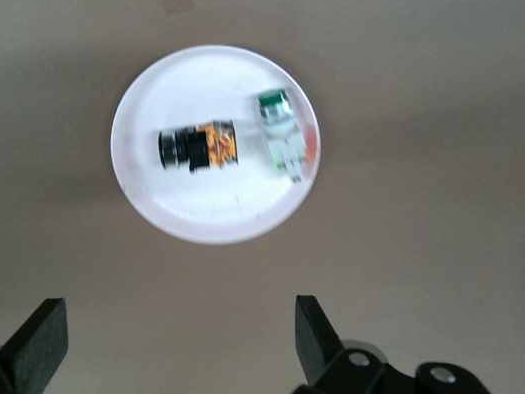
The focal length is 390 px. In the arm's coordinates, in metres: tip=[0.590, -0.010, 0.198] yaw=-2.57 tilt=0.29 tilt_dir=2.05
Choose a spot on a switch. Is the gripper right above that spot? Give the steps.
Switch: at (198, 146)
Where the gripper would land: (200, 152)
Gap right in the image ≈ -0.003 m
Gap up in the image ≈ 0.005 m
Image right, in the arm's axes = (cos(yaw), sin(yaw)) = (cos(-2.57), sin(-2.57)) = (-0.841, -0.541)
Image up, in the arm's axes = (-sin(yaw), cos(yaw)) = (0.541, -0.841)
Move = gap right × image right + gap up × image up = -0.003 × (-0.841, -0.541) + 0.005 × (0.541, -0.841) = (0.005, -0.003) m
Goal = tip + move = (0.590, -0.010) + (0.005, -0.003) = (0.595, -0.013) m
Distance to move = √(0.005² + (-0.003)²) = 0.006 m
Lined up (within 0.02 m)? 0.006 < 0.02, so yes
